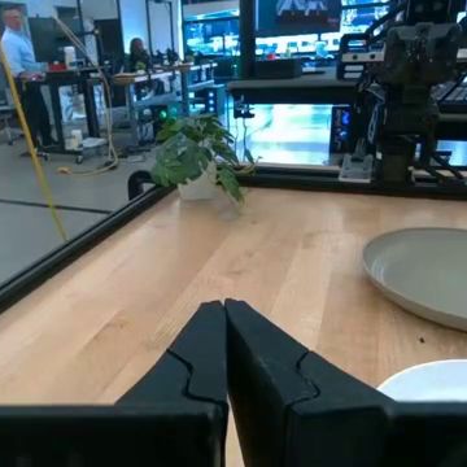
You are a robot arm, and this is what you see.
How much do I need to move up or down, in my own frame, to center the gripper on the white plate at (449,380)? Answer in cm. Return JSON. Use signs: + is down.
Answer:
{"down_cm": 13.6}
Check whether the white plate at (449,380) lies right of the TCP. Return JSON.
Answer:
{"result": true}
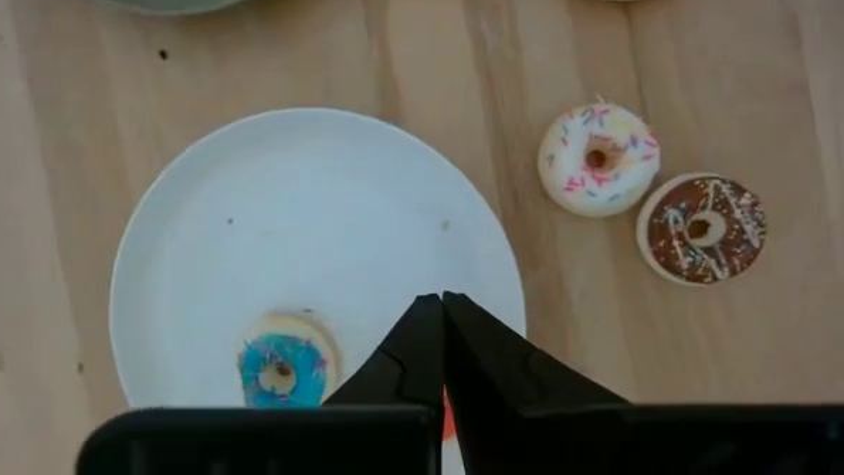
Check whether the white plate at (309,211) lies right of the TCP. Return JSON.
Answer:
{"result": false}
